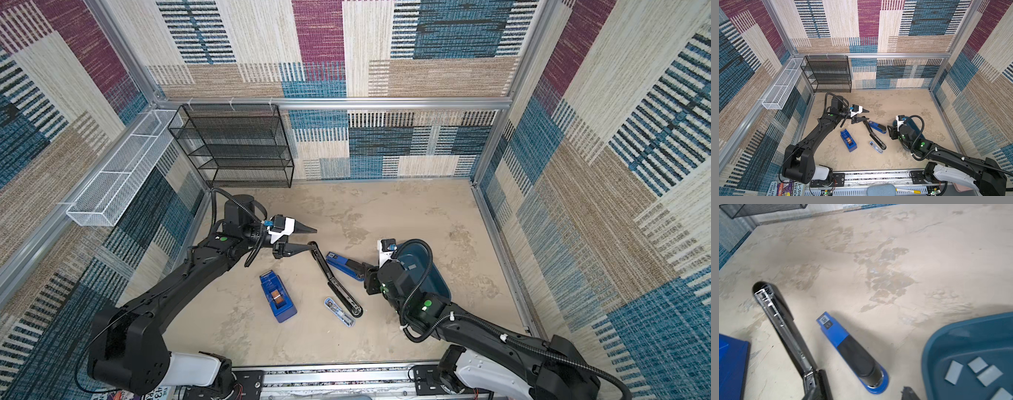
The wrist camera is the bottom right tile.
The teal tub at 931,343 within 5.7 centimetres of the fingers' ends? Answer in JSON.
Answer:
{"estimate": false}
